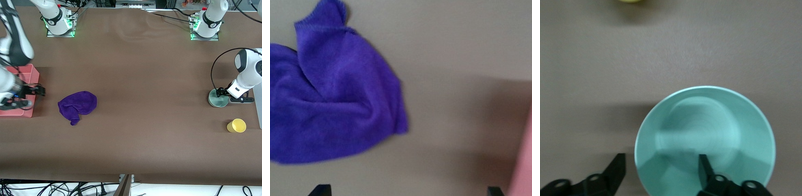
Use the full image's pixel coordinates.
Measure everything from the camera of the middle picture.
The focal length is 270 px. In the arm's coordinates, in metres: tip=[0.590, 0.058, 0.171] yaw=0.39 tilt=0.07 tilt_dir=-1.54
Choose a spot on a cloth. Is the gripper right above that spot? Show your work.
Cloth: at (312, 102)
Going straight down, the gripper lands at: (422, 118)
Error right in the picture: about -0.127 m
Error up in the picture: about 0.027 m
Picture right, in the arm's axes = (cos(yaw), sin(yaw)) = (cos(0.39), sin(0.39)) = (0.925, 0.380)
Picture up, in the arm's axes = (-sin(yaw), cos(yaw)) = (-0.380, 0.925)
Move = error right * picture right + error up * picture up = -0.127 * (0.925, 0.380) + 0.027 * (-0.380, 0.925) = (-0.128, -0.023) m
Target = tip + move = (0.590, 0.058) + (-0.128, -0.023) = (0.462, 0.035) m
Distance to move = sqrt((-0.128)^2 + (-0.023)^2) = 0.130 m
Lined up (within 0.02 m)? 0.130 >= 0.02, so no
